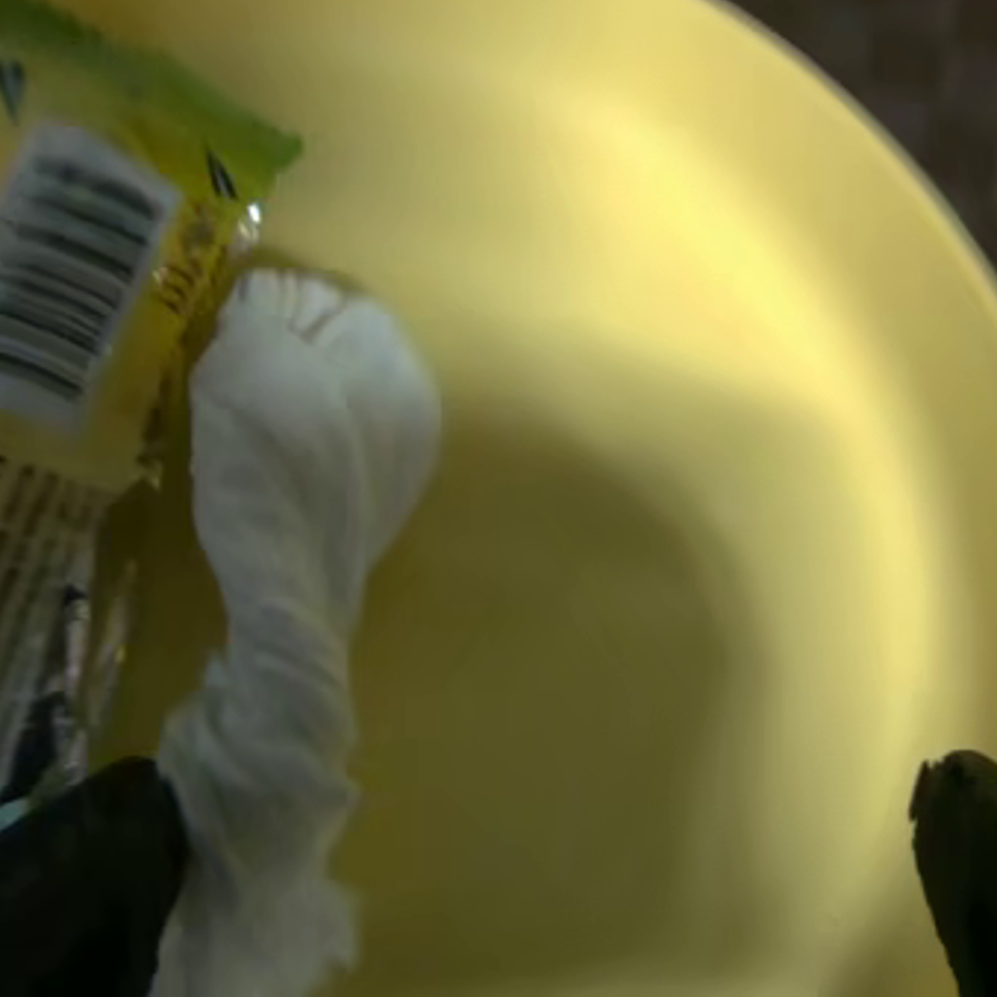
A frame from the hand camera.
Input: Determine if the yellow plate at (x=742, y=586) is positioned left of the end effector.
A: No
B: Yes
Output: A
Input: How far should the end effector advance along its axis to be level with the yellow plate?
A: 39 mm
B: 149 mm
C: 289 mm
D: 76 mm
Output: A
